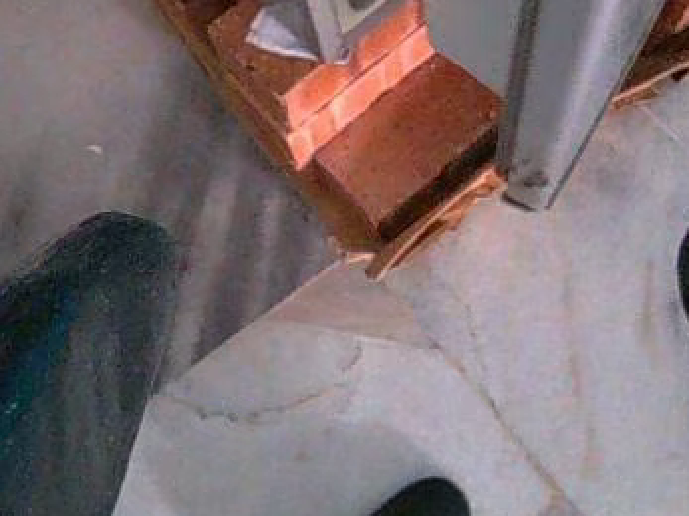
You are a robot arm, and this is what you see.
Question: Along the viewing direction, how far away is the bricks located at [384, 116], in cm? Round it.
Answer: ~72 cm

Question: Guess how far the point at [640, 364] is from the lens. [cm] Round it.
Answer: ~70 cm

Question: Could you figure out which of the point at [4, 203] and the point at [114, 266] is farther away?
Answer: the point at [4, 203]

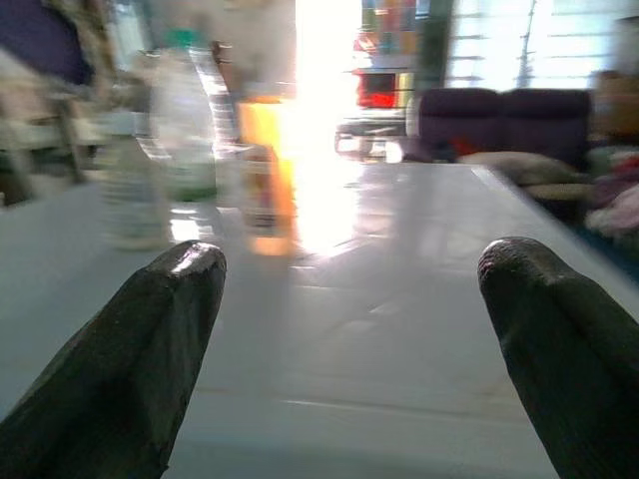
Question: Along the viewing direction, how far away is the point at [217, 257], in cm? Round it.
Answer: ~9 cm

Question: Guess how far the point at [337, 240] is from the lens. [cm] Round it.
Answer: ~44 cm

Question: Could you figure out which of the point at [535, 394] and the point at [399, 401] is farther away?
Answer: the point at [399, 401]

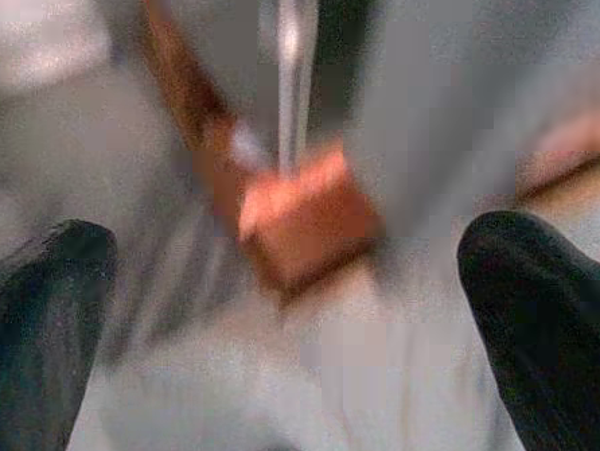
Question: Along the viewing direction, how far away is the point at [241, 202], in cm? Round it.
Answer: ~63 cm

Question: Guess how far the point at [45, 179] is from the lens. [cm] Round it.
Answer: ~81 cm

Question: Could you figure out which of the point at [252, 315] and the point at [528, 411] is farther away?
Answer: the point at [252, 315]

